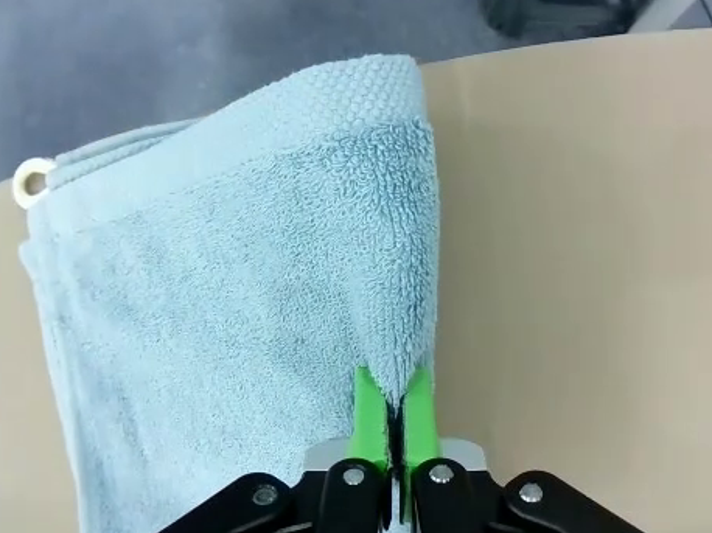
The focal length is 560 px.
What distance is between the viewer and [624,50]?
0.185 m

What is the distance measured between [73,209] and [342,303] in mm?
108

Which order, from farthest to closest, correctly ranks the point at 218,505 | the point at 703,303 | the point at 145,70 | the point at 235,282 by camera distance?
1. the point at 145,70
2. the point at 703,303
3. the point at 235,282
4. the point at 218,505

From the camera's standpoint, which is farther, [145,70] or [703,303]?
[145,70]

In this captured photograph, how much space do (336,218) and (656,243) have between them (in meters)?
0.122

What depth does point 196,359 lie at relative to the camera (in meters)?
0.171

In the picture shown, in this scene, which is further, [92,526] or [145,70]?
[145,70]

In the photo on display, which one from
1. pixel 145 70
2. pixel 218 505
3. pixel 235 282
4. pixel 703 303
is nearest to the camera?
pixel 218 505

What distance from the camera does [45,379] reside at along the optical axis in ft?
0.743

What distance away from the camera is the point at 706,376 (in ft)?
0.597

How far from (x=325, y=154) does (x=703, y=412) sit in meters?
0.169

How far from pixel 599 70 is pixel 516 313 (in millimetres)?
96

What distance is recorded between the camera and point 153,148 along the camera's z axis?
0.547 feet

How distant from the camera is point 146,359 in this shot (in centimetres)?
17.8

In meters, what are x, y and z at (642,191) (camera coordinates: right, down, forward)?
(0.104, -0.027, 0.185)

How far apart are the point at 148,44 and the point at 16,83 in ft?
1.378

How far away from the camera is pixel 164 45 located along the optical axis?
1154mm

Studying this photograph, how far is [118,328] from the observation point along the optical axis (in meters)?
0.181

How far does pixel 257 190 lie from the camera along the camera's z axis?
0.152 m

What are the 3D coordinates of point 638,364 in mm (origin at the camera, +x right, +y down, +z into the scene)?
(103, 36, 187)

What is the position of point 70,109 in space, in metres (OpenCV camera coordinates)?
(-0.688, -0.374, 1.200)

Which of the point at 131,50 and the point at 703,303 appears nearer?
the point at 703,303

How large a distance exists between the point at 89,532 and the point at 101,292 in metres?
0.095
